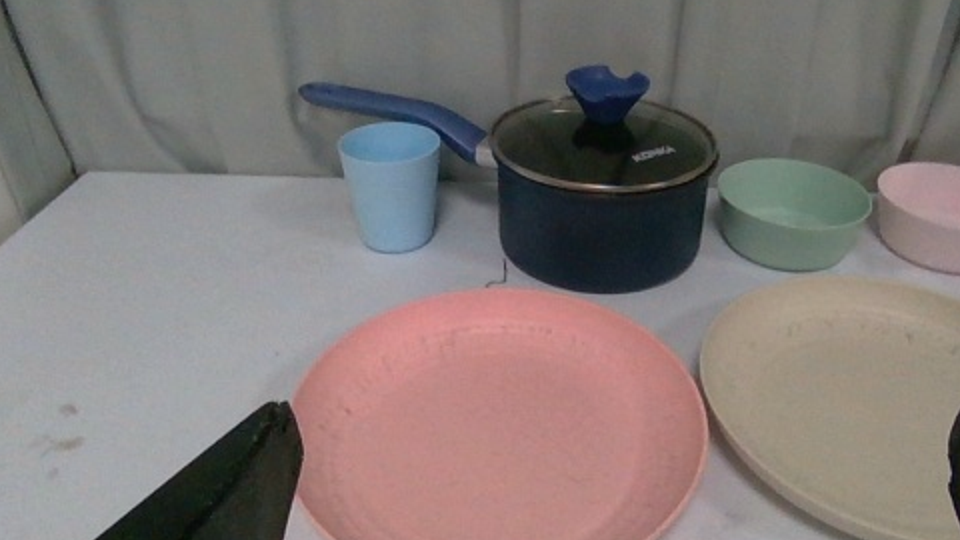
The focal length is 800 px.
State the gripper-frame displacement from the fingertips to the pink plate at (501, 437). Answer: For the jaws to reach the pink plate at (501, 437), they need to travel 2.8 centimeters left, 25.3 centimeters down and 26.0 centimeters forward.
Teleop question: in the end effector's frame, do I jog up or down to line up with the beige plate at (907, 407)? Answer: In the gripper's frame, pointing straight at the beige plate at (907, 407) requires the gripper to move down.
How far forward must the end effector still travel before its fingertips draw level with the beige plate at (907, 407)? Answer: The fingertips would draw level with the beige plate at (907, 407) after a forward move of 28.4 centimeters.
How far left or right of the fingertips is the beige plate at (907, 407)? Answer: The lateral offset of the beige plate at (907, 407) from the gripper fingertips is 21.3 centimeters right.
